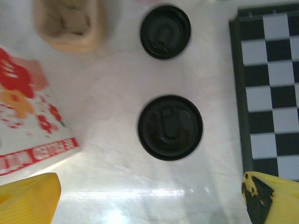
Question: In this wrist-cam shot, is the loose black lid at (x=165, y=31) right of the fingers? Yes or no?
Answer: Yes

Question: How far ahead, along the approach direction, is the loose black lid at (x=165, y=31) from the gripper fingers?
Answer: ~0.295m

